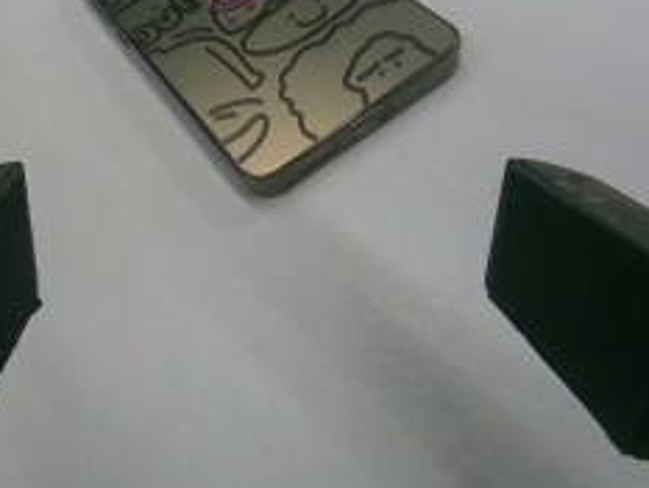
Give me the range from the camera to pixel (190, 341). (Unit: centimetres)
15.7 centimetres.
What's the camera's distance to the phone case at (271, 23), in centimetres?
20.1 centimetres.
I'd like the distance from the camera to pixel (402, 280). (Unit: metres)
0.156 metres.
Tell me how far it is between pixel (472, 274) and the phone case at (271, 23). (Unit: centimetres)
10.8 centimetres.
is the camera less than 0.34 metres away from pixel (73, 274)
Yep.
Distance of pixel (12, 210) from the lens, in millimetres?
85 millimetres.
